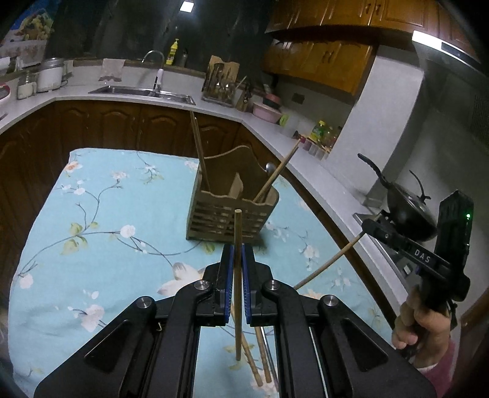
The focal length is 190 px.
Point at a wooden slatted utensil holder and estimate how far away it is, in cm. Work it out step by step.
Location: (211, 212)
Edge pixels: (192, 190), (278, 197)
Apparent size = sqrt((278 - 192)**2 + (197 - 190)**2) = 86 px
Real size ~ 15.1 cm
Distance from the camera = focal length * real size / apparent size = 190 * 15.1 / 86 = 33.4 cm
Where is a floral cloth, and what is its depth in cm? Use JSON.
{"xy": [106, 242], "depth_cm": 27.2}
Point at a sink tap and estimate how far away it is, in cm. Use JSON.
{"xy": [158, 79], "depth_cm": 122.8}
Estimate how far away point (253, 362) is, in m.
0.201
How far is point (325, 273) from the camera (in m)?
0.402
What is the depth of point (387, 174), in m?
0.685
